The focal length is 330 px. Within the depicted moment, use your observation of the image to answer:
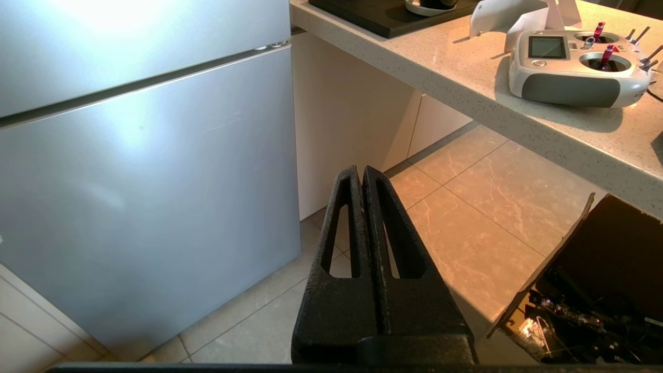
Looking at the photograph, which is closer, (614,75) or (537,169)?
(614,75)

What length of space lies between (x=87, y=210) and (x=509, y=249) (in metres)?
1.267

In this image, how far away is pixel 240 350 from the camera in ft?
3.203

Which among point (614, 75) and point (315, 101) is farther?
point (315, 101)

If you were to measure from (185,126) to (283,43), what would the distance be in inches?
10.02

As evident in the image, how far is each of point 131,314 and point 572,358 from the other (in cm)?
117.4

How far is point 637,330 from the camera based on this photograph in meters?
0.920

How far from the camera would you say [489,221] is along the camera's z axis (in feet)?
4.282

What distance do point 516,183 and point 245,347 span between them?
125.2 centimetres

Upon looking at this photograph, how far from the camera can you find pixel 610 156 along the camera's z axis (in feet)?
1.211

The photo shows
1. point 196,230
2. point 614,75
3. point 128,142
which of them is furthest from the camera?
point 196,230

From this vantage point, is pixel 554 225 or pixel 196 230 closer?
pixel 196 230

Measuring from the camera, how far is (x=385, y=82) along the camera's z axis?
104.2 cm

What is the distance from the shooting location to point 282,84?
0.716m

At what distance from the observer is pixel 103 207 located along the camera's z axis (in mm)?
614

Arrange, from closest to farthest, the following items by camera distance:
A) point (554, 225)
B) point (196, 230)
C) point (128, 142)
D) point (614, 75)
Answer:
point (614, 75) < point (128, 142) < point (196, 230) < point (554, 225)

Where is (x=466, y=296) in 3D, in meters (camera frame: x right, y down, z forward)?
(0.438, 0.361, 1.099)

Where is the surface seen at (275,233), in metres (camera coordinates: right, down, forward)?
(-0.177, 0.141, 1.010)

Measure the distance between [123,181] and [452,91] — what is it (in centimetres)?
58.8

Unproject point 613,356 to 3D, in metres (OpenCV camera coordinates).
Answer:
(0.758, 0.459, 0.900)

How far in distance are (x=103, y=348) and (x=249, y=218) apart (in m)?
0.492

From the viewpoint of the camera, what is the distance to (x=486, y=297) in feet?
3.603

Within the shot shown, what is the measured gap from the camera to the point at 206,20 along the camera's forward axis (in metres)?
0.548
